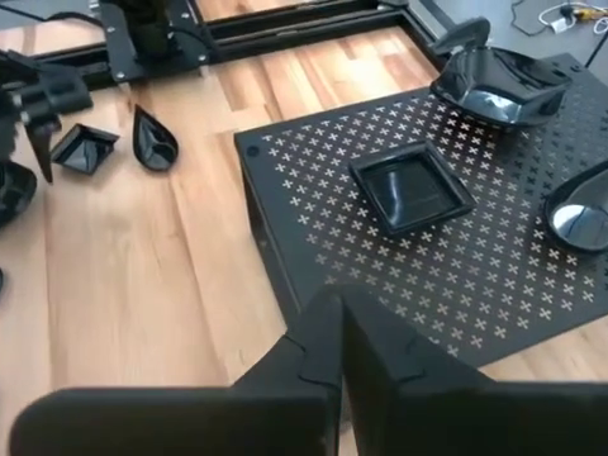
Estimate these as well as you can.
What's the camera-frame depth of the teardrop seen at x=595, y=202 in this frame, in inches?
10.4 inches
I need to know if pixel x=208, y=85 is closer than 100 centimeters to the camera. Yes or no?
yes
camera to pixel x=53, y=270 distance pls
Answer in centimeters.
40.2 centimeters
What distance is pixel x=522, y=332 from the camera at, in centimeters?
23.7 centimeters
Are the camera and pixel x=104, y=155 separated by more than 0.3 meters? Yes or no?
yes
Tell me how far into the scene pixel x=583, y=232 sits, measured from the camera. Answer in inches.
10.2 inches
